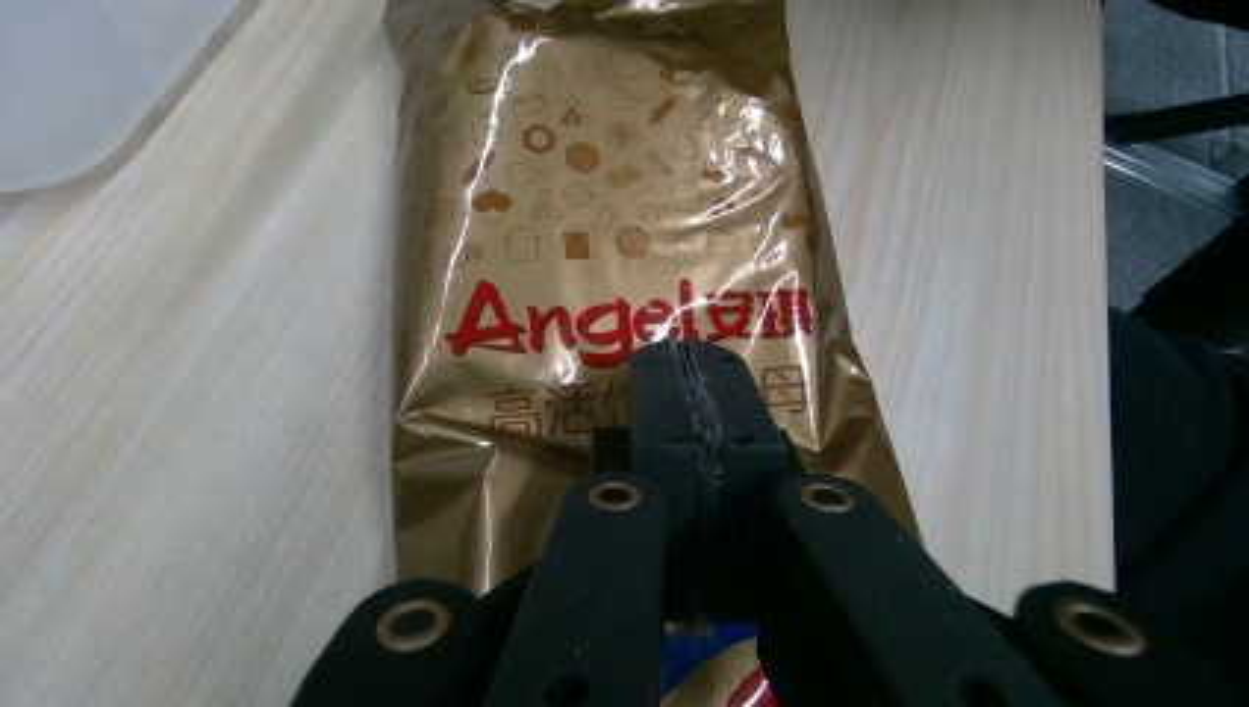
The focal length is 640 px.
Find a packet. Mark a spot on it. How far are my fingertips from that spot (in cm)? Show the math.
Where the fingertips would meet: pixel (679, 396), depth: about 11.4 cm
Packet: pixel (614, 225), depth: about 9.9 cm
Forward = object depth - fingertip depth = 9.9 - 11.4 = -1.5 cm
Right of the fingertips: about -1.1 cm
Down from the fingertips: about -2.7 cm
Straight-line distance = sqrt(forward^2 + right^2 + down^2) = sqrt((-1.5)^2 + (-1.1)^2 + (-2.7)^2) = 3.3 cm
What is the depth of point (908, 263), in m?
0.15
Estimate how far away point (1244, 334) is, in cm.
31.3
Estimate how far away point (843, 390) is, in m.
0.10
